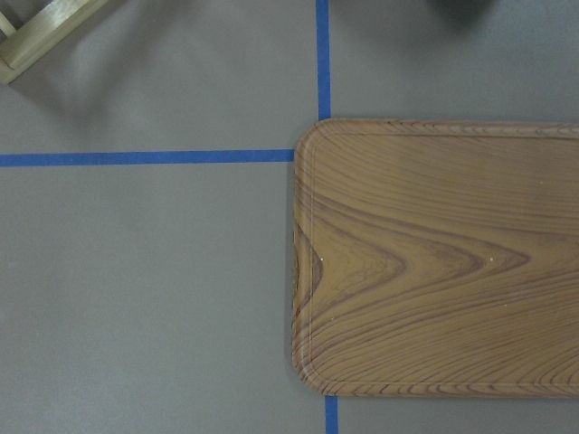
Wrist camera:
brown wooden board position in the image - (x=435, y=261)
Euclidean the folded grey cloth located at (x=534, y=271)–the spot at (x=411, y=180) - folded grey cloth not visible
